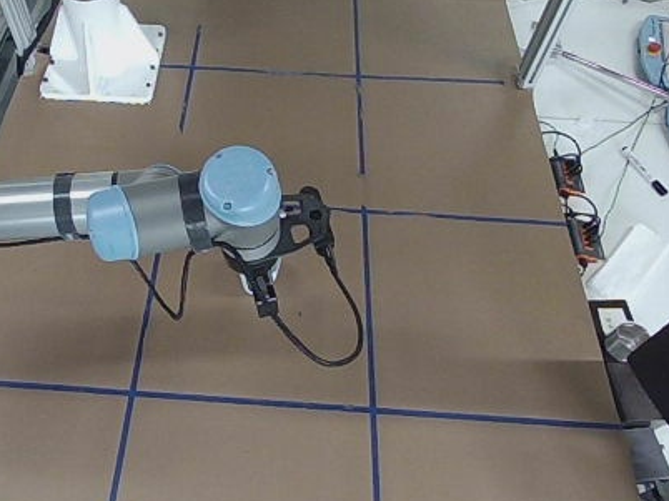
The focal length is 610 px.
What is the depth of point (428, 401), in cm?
101.5
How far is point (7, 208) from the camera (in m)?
0.718
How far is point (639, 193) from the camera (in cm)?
139.8
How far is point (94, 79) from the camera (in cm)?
139.5
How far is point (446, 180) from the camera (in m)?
1.286
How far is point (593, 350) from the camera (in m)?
1.075
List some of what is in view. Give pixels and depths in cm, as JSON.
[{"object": "metal grabber stick", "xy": [604, 70], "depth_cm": 163.1}, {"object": "white pedestal column", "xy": [97, 50], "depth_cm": 137.0}, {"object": "silver metal cup", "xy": [624, 338], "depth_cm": 109.9}]
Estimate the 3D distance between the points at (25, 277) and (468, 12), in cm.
129.0
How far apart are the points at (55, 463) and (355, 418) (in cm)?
48.3
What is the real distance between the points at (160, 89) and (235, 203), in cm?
93.7
